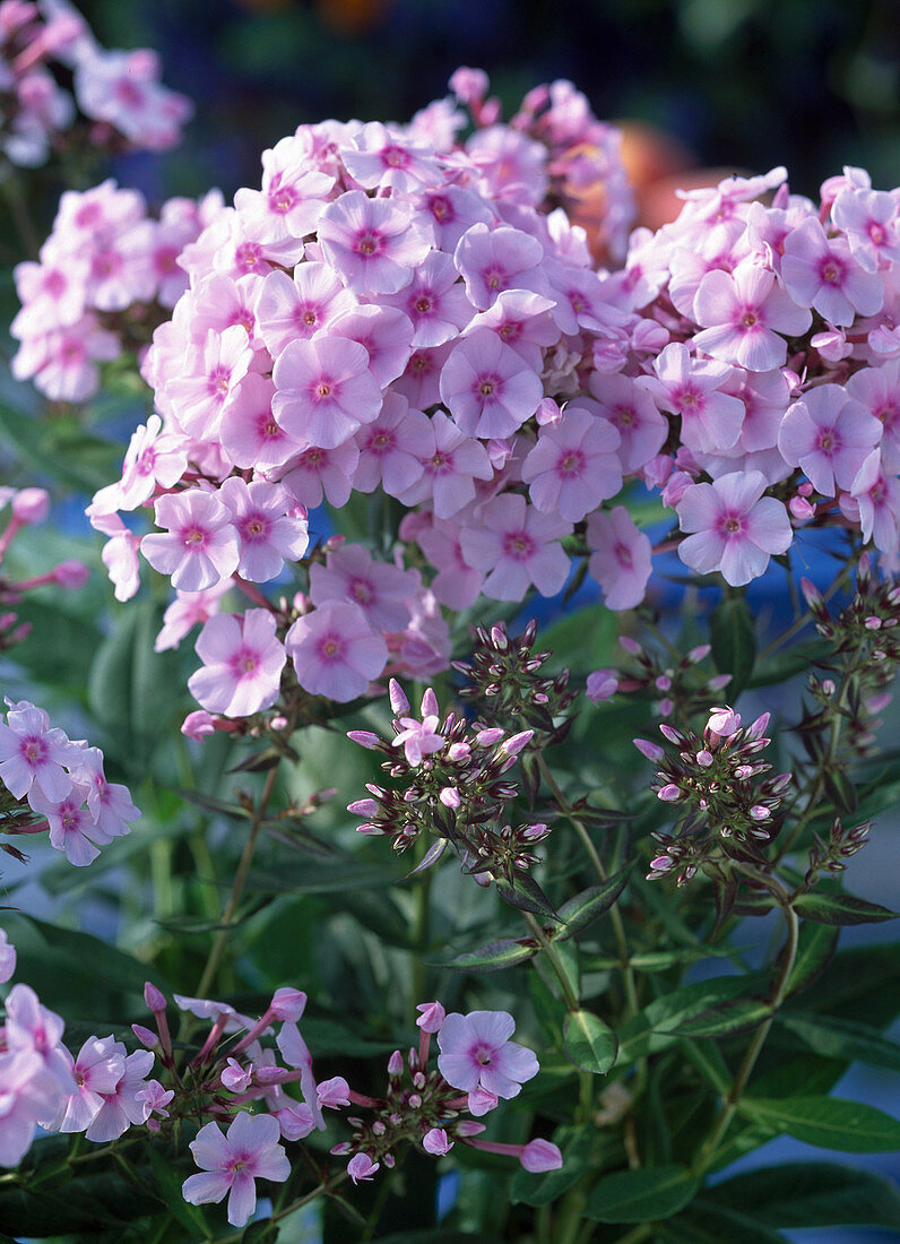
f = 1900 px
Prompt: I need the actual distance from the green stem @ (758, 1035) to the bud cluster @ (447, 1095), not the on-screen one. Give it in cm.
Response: 9 cm

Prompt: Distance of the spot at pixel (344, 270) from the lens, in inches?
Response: 17 in

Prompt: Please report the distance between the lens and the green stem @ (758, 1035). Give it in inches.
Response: 19 in

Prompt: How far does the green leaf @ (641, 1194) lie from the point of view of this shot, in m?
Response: 0.48 m

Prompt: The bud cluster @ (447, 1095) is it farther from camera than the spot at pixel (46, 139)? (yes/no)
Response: No

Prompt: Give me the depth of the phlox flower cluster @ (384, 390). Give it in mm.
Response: 445 mm

